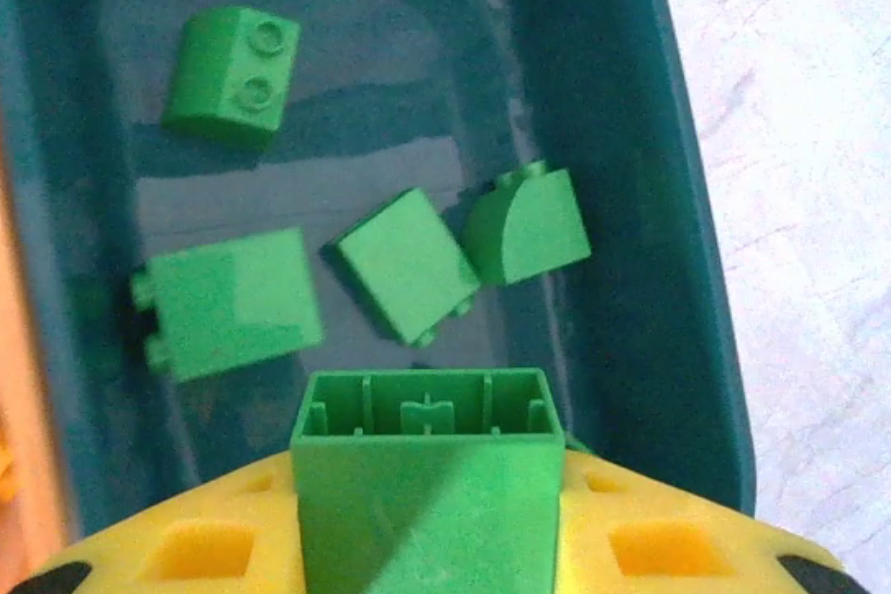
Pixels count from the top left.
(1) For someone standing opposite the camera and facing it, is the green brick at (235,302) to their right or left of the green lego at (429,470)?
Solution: right
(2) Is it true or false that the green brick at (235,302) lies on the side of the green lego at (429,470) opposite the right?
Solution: true
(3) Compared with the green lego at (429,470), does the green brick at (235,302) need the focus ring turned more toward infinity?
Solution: yes
